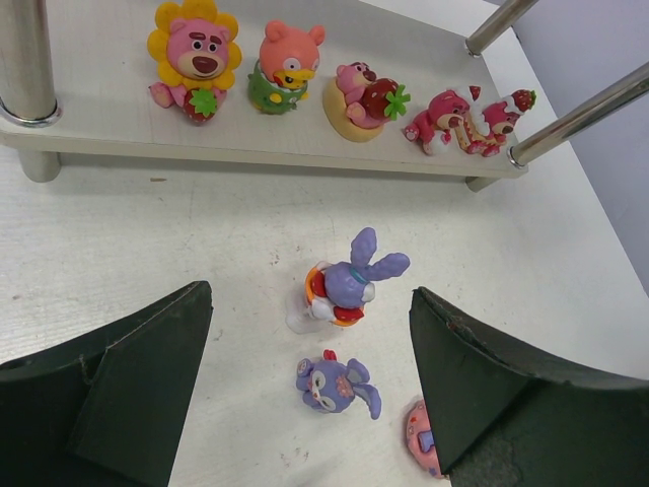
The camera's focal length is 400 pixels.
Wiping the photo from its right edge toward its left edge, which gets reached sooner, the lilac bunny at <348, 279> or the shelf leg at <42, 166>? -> the lilac bunny
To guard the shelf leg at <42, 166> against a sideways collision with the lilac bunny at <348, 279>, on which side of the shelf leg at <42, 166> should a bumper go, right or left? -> right
